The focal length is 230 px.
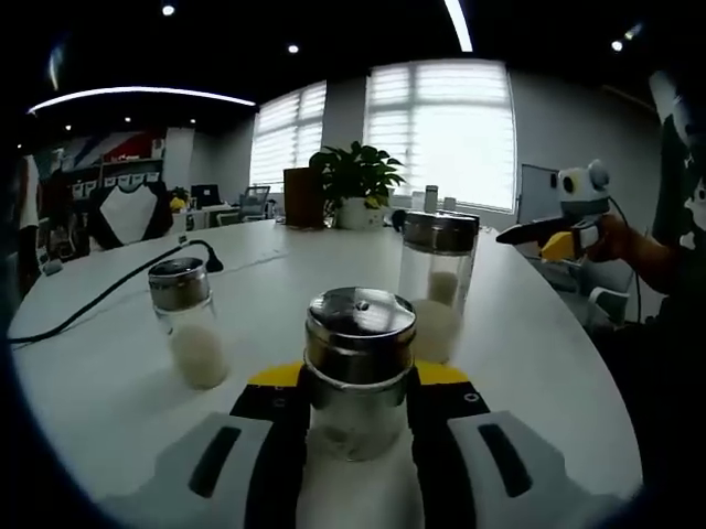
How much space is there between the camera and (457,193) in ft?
7.022

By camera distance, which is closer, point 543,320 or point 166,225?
point 543,320

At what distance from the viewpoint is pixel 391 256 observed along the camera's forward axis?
1.741 ft

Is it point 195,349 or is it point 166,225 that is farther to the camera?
point 166,225

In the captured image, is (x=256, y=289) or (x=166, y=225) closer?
(x=256, y=289)

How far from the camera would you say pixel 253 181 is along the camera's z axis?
3.559 meters

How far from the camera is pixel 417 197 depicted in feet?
5.448

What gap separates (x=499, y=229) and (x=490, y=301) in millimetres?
2100

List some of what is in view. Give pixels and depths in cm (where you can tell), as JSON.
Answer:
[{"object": "glass seasoning bottle", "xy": [360, 368]}, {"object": "white table", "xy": [531, 342], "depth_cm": 19.2}, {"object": "potted plant", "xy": [353, 176], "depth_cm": 83.4}, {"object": "black cable", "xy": [110, 289]}]

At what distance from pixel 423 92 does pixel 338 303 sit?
279.7 centimetres

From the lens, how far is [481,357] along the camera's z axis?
178 mm

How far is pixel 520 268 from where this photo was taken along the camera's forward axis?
0.492 metres

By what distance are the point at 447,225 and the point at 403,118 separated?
262.7 cm

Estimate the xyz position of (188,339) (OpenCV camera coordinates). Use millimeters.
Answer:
(-109, 49, 110)

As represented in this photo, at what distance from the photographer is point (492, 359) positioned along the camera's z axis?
17.3 centimetres

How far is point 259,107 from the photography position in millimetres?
3187

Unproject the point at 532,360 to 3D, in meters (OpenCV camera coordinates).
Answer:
(0.164, 0.094, 0.162)

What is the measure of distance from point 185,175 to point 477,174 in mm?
4949
